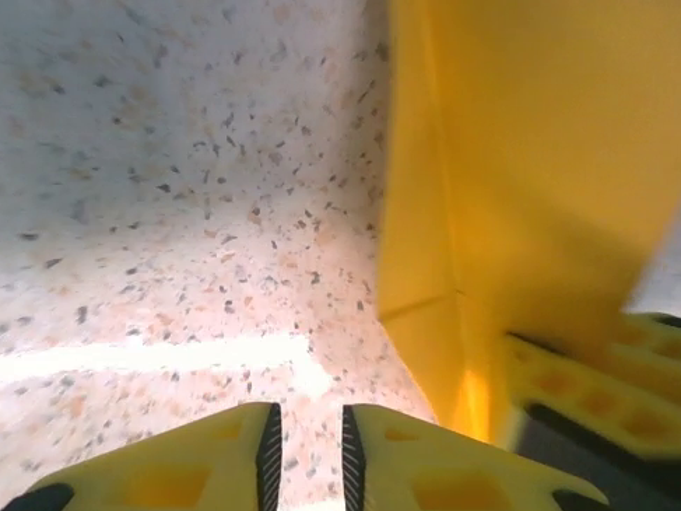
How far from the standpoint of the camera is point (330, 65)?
131 mm

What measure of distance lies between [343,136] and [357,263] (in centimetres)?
3.6

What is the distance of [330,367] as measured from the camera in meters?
0.160

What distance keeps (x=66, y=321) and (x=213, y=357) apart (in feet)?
0.124

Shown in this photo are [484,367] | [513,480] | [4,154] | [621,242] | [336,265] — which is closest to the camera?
[513,480]

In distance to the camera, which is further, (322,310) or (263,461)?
(322,310)

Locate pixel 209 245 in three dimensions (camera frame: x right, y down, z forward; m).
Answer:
(-0.033, -0.002, 0.133)

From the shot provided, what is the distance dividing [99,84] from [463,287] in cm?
11.5

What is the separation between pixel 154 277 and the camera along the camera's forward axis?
0.130 meters

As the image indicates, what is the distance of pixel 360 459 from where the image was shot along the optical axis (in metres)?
0.077

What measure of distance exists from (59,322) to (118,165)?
4.0 cm

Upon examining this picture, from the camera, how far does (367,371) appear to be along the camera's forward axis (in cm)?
16.5

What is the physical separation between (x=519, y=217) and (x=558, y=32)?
0.048 m

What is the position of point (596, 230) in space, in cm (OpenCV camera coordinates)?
(6.0, -0.6, 13.2)

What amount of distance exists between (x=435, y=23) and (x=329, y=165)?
0.146 ft

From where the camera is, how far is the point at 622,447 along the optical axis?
0.113 m

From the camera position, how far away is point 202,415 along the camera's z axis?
0.482 ft

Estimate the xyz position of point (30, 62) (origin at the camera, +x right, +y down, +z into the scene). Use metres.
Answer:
(-0.063, -0.039, 0.105)

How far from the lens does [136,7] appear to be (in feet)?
0.360

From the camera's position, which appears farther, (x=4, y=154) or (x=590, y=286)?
(x=590, y=286)

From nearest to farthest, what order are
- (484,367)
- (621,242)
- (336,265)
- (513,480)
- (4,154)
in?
(513,480), (4,154), (621,242), (336,265), (484,367)

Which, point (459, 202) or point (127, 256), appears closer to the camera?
point (127, 256)

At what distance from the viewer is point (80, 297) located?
12.4cm
